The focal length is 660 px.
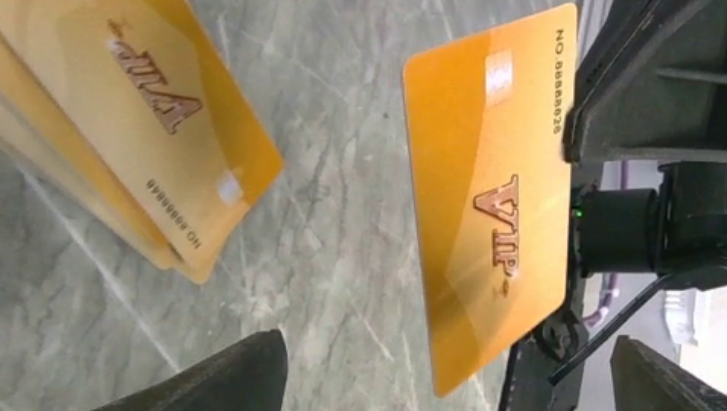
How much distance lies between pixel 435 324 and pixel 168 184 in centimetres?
9.6

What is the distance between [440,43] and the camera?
0.35 metres

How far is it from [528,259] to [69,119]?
4.80 inches

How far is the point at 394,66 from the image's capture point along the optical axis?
0.31 m

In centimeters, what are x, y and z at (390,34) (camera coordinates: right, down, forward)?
(1.4, -7.8, 31.1)

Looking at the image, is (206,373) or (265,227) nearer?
(206,373)

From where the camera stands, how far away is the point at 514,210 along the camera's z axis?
15.5 centimetres

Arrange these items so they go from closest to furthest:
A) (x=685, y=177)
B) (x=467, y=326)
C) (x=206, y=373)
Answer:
1. (x=206, y=373)
2. (x=467, y=326)
3. (x=685, y=177)

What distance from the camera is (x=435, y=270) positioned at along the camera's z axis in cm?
14.3

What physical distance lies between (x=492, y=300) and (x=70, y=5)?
0.13 meters

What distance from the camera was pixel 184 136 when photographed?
209mm

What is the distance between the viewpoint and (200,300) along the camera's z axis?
0.708ft

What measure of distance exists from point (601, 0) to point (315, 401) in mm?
481

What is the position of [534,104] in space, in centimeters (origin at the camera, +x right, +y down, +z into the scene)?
(3.9, -2.3, 14.7)

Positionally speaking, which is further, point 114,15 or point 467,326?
point 114,15

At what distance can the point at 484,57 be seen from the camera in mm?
133

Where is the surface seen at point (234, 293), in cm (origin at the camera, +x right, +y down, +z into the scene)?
(-4.2, 3.0, 22.7)

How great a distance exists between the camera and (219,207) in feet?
0.71

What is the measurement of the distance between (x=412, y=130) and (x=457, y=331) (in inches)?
2.10

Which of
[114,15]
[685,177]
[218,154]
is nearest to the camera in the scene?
[114,15]

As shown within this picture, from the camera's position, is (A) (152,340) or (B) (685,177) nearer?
(A) (152,340)

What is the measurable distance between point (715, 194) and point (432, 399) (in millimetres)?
226

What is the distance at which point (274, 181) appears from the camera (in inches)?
9.67
